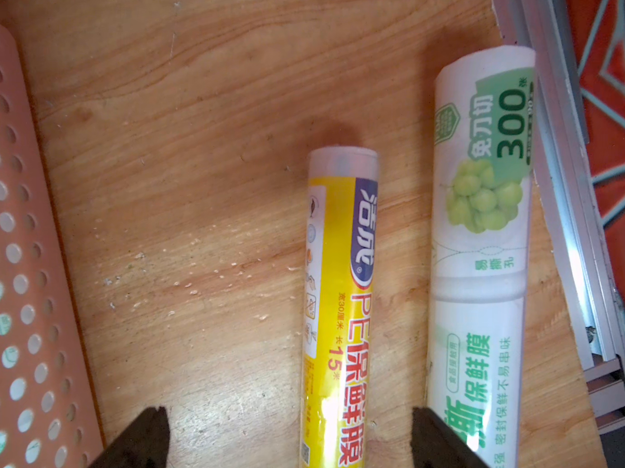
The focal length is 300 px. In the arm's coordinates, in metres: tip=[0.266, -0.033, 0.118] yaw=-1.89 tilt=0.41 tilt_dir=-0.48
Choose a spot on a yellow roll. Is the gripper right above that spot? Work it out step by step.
Yellow roll: at (334, 318)
Where the gripper would land: (286, 325)
Gap right in the picture ≈ 0.024 m
Gap up in the picture ≈ 0.015 m
Picture right, in the arm's axes = (cos(yaw), sin(yaw)) = (cos(-1.89), sin(-1.89)) = (-0.314, -0.949)
Picture up, in the arm's axes = (-sin(yaw), cos(yaw)) = (0.949, -0.314)
Move = gap right × picture right + gap up × picture up = 0.024 × (-0.314, -0.949) + 0.015 × (0.949, -0.314) = (0.007, -0.027) m
Goal = tip + move = (0.266, -0.033) + (0.007, -0.027) = (0.273, -0.060) m
Distance to move = √(0.007² + (-0.027)²) = 0.028 m
Lined up (within 0.02 m)? 0.028 ≥ 0.02, so no
